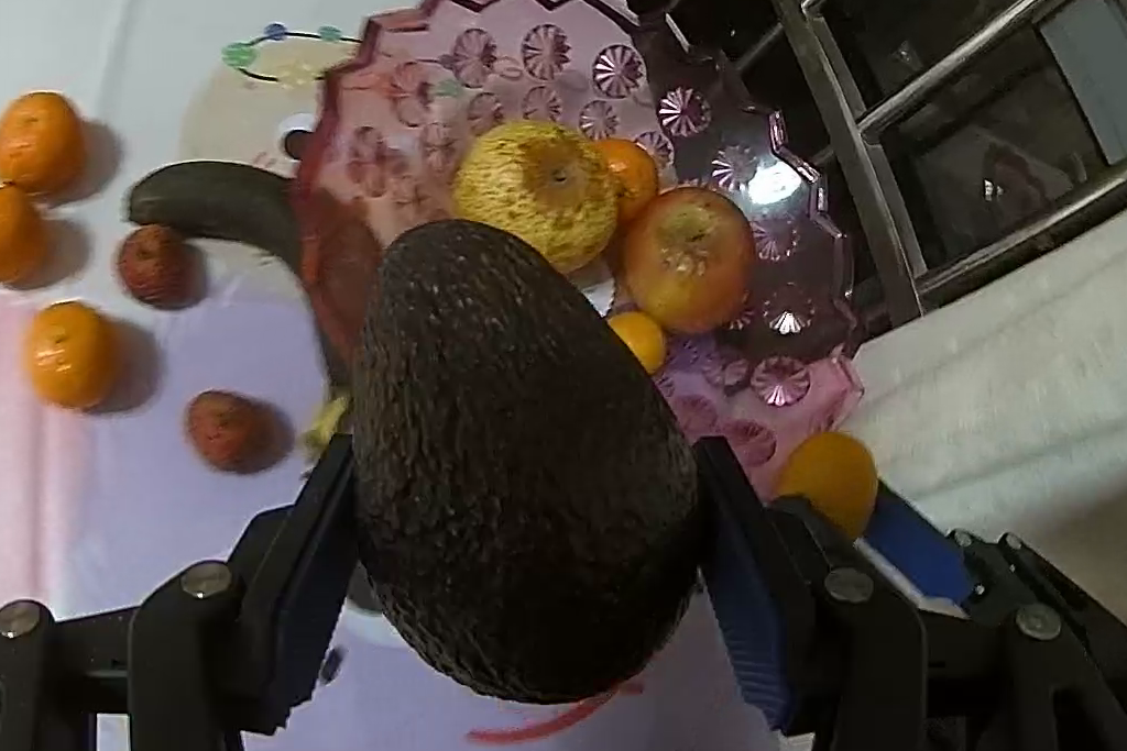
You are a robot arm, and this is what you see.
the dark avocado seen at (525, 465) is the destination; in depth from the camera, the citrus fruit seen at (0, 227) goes closer
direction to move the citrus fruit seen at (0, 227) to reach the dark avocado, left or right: right
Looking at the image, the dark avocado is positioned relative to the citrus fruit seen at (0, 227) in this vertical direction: down.
